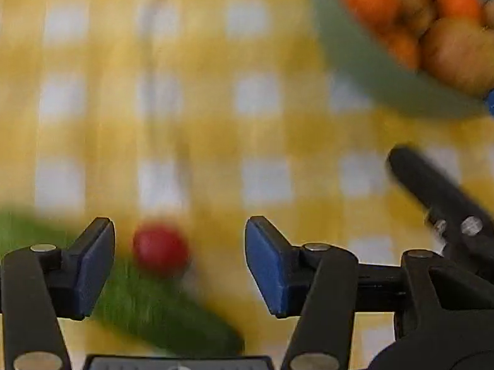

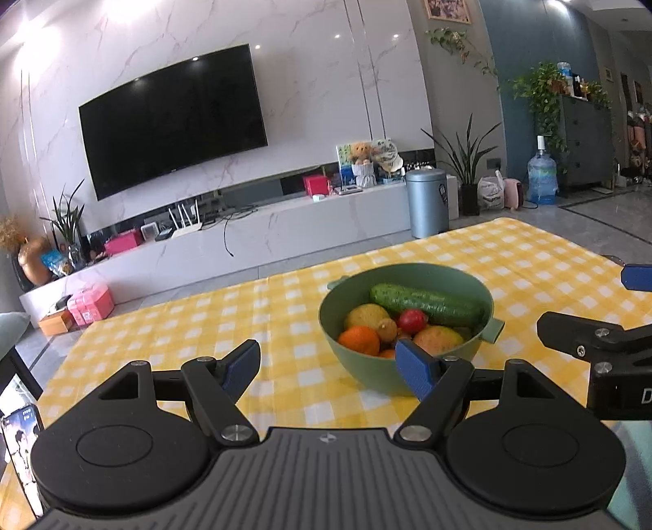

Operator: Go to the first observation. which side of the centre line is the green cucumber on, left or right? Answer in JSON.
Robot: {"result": "left"}
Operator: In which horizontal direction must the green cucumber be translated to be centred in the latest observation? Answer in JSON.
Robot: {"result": "left"}
